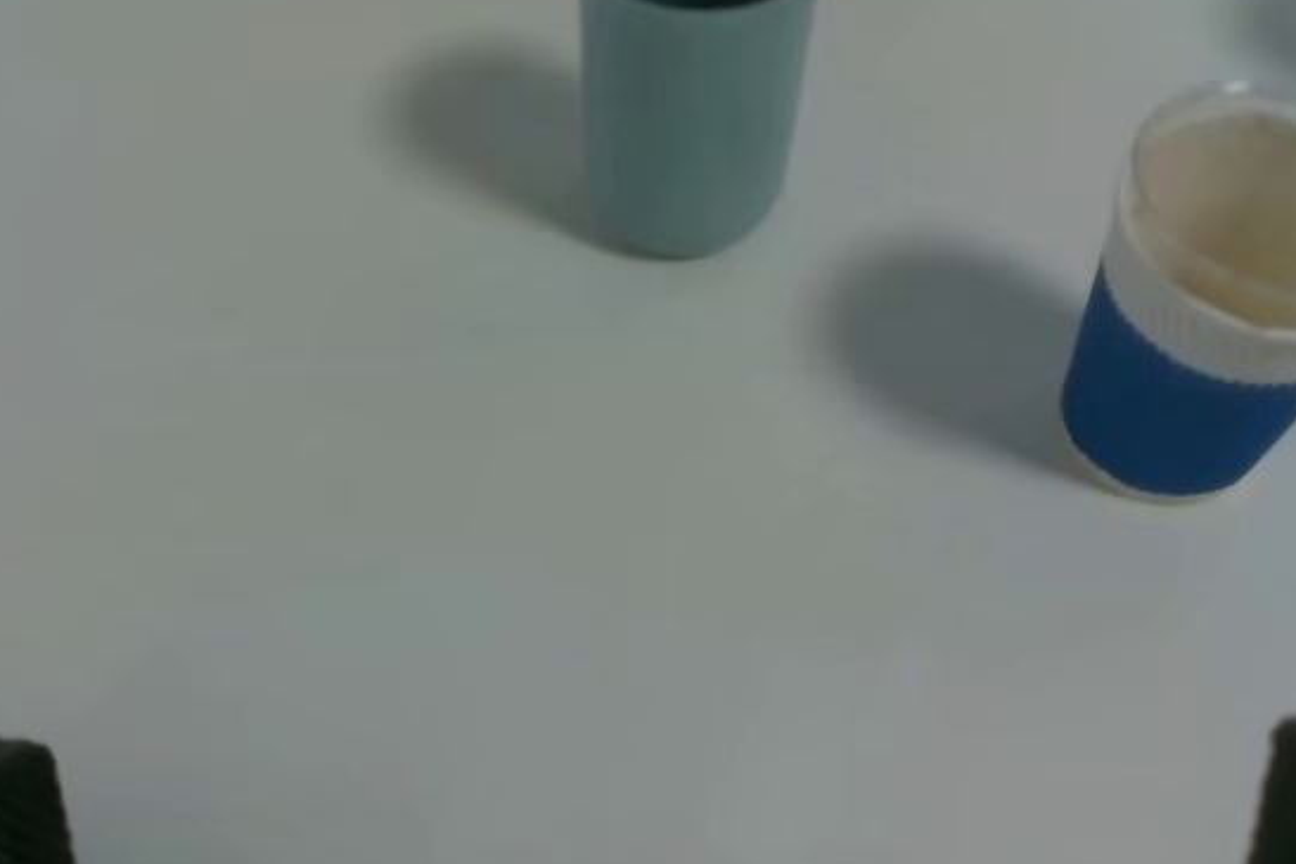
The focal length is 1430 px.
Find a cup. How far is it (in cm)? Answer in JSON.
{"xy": [697, 13], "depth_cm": 35.7}
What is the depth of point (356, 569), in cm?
38.7
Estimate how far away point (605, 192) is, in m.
0.436
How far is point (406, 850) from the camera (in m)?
0.345
